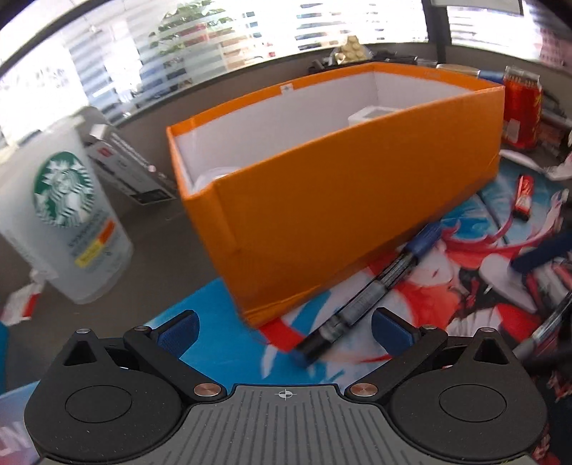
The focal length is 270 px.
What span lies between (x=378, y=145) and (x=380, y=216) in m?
0.045

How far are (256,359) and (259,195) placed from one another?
101 mm

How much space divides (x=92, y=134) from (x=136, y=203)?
160mm

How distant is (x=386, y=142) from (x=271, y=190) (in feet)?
0.220

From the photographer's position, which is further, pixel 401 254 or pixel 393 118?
pixel 401 254

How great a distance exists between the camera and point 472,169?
178 millimetres

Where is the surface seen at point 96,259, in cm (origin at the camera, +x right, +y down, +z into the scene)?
(-19.7, 1.3, 22.5)

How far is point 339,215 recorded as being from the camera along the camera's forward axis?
13.9cm

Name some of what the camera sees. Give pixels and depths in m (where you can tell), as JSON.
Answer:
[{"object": "red can", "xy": [520, 107]}, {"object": "blue cap", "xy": [424, 240], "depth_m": 0.171}, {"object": "printed mat", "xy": [229, 343], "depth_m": 0.168}, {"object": "orange box", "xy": [333, 200], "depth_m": 0.132}, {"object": "white remote", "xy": [368, 114]}, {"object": "small carton", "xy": [132, 165], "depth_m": 0.269}]

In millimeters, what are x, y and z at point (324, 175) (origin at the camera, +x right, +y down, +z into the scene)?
(18, -34, 122)

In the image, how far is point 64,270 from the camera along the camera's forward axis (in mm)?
200

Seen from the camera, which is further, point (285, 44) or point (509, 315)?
point (285, 44)

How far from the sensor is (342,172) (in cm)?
12.5

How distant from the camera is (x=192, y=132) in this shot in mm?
253

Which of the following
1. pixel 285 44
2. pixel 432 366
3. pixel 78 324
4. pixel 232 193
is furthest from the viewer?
pixel 285 44

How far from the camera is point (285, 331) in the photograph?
0.166 metres

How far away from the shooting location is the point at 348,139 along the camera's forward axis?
117 millimetres

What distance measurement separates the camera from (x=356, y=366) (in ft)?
0.451
